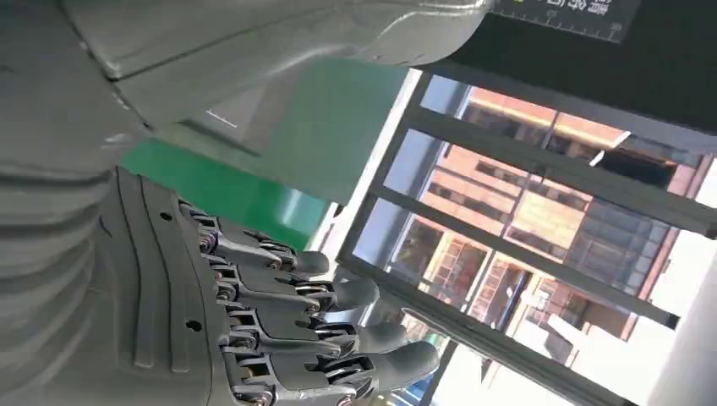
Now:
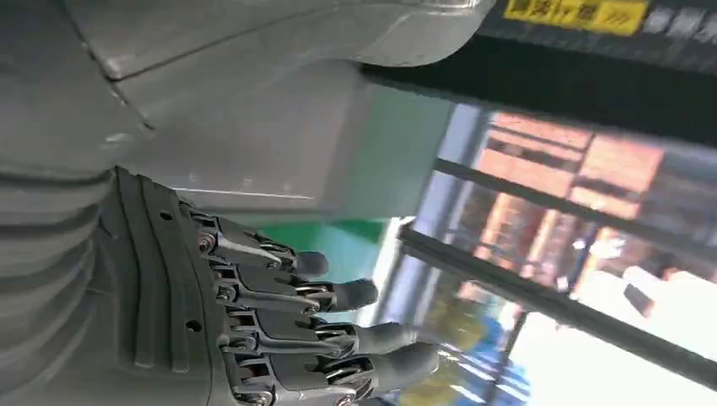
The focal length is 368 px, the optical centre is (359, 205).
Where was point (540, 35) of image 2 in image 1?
out of view
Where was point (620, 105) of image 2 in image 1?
[514, 54]
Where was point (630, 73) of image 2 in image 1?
[524, 30]
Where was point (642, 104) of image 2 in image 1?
[531, 54]
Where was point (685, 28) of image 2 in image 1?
out of view
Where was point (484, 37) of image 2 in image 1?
out of view
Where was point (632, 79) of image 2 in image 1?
[524, 35]
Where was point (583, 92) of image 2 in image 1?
[487, 43]
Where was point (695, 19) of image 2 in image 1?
out of view
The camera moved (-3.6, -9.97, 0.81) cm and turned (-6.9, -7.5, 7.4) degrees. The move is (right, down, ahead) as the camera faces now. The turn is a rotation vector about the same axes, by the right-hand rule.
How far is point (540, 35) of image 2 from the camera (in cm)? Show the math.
Same point in image 1: out of view, so can't triangulate
Depth by eye ≈ 26.7 cm
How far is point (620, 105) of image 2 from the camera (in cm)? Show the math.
Same point in image 1: (514, 54)
Lens distortion: small
Corrected for the turn = (514, 54) rotated by (6.9, 7.5, -7.4) degrees = (560, -38)
Shift in y = -38 - 105 = -143 px
Pixels from centre = -38 - 205 = -243 px
Depth = (focal length * move down - pixels from centre * move ahead) / shift = (368 * (-9.97) - (-243) * 0.81) / (-143) = (-3668.96 - (-196.83)) / (-143) = -3472.13 / (-143) = 24.3 cm
